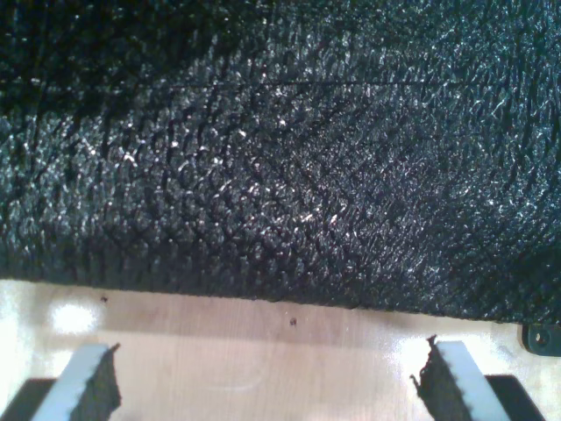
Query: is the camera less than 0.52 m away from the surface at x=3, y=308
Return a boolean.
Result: True
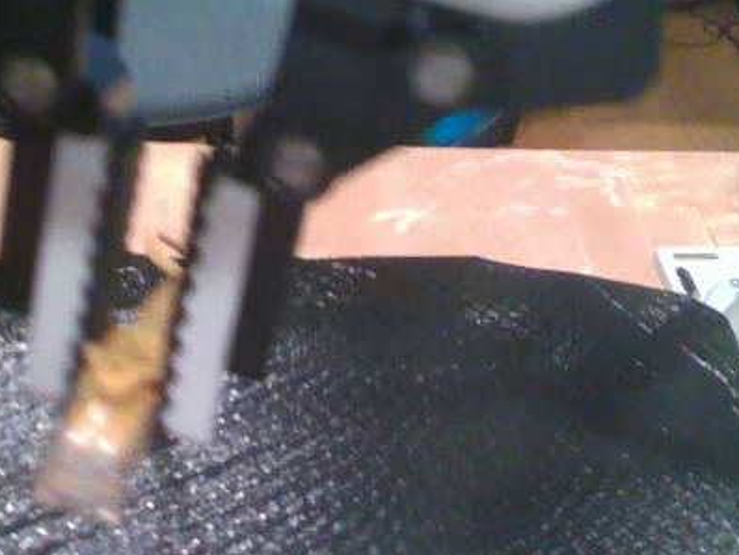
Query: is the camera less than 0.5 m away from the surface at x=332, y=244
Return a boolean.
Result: False
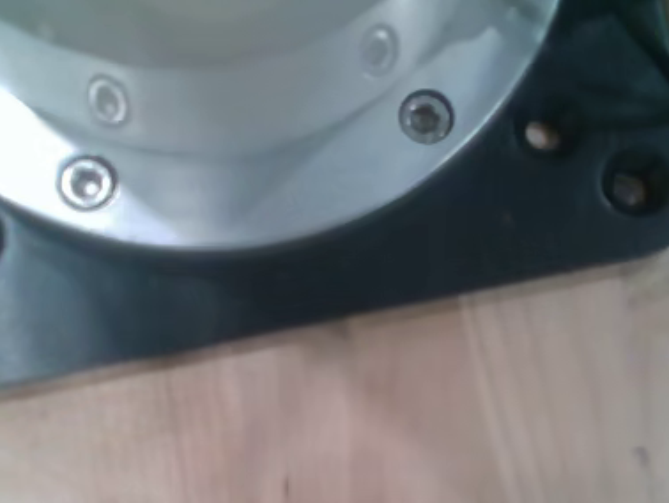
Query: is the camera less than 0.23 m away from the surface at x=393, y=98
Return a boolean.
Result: True
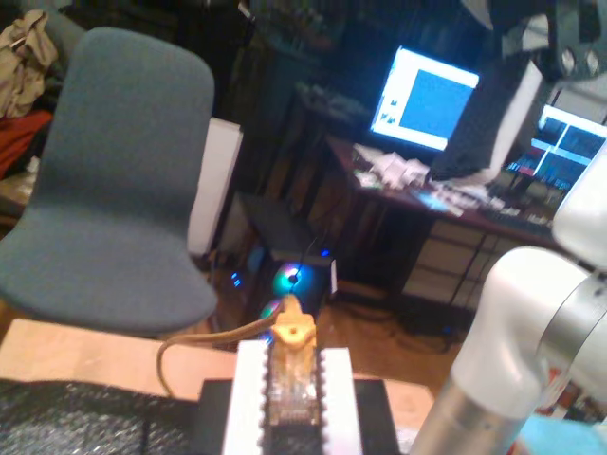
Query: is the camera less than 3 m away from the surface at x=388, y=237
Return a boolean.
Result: True
